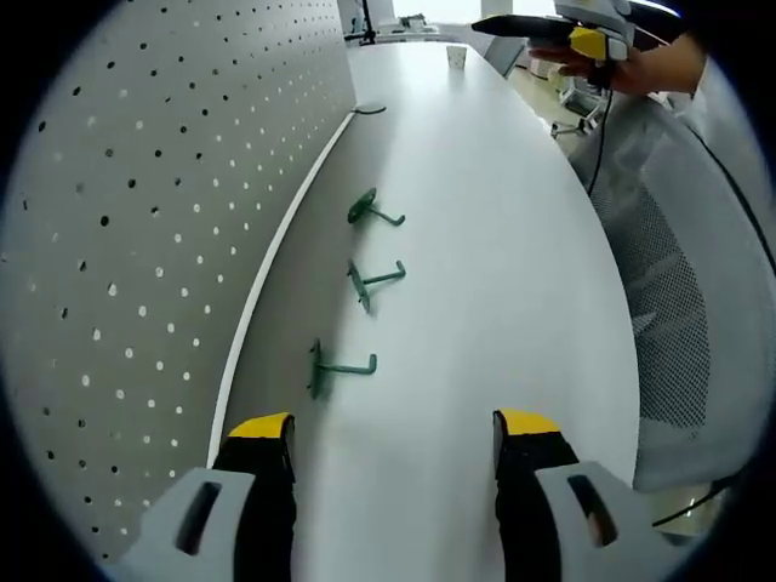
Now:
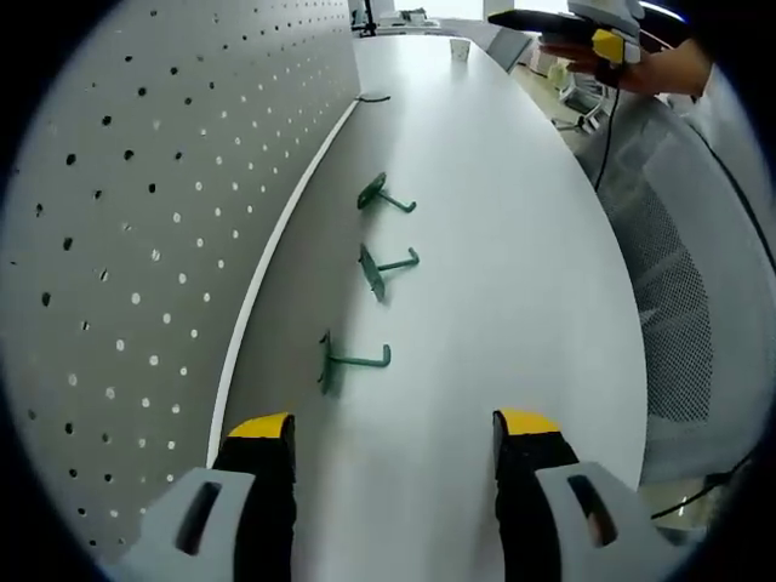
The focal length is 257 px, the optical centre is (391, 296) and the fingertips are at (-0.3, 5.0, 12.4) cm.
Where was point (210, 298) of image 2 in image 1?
[210, 310]
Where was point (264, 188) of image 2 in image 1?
[260, 205]
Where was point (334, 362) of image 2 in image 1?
[323, 370]
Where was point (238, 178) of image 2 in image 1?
[234, 198]
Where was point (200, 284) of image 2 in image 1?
[201, 297]
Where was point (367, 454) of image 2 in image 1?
[364, 455]
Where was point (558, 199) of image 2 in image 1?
[550, 206]
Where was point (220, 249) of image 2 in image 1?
[218, 265]
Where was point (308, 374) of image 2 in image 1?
[298, 380]
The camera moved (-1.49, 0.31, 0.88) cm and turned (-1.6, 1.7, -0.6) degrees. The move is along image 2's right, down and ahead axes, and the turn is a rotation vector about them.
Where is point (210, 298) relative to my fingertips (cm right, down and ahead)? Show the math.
Match in image 1: (210, 310)
Lens distortion: too large to triangulate
Depth ≈ 14.3 cm
Right of the camera ≈ -12.3 cm
Down from the camera ≈ 0.2 cm
Offset = (right, down, depth) - fingertips = (-12.3, 0.2, 14.3) - (-0.3, 5.0, 12.4) = (-12.0, -4.8, 1.9) cm
Between the fingers? no
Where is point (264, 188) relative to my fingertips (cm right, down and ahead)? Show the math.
Match in image 1: (260, 205)
Lens distortion: large, but it mostly cancels out here
Corrected for the turn = (260, 205) rotated by (1.6, -1.7, 0.6) degrees = (250, 194)
Parallax in x = 250 - 264 = -14 px
Pixels from centre = 250 - 391 = -141 px
Depth = (focal length · move right - pixels from centre · move ahead) / parallax = (257 · (-1.49) - (-141) · 0.88) / (-14) = (-382.93 - (-124.08)) / (-14) = -258.85 / (-14) = 18.5 cm
Right of the camera ≈ -10.7 cm
Down from the camera ≈ -9.1 cm
Offset = (right, down, depth) - fingertips = (-10.7, -9.1, 18.5) - (-0.3, 5.0, 12.4) = (-10.4, -14.1, 6.1) cm
Between the fingers? no
